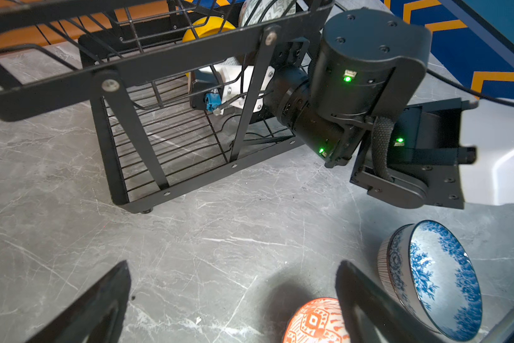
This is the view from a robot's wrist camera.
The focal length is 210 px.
How far does the blue floral bowl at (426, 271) sit to either side of the jaws?
Answer:
right: 271 millimetres
What is the projected distance from the fingertips to the blue floral bowl along the approach direction?
Answer:
131 millimetres
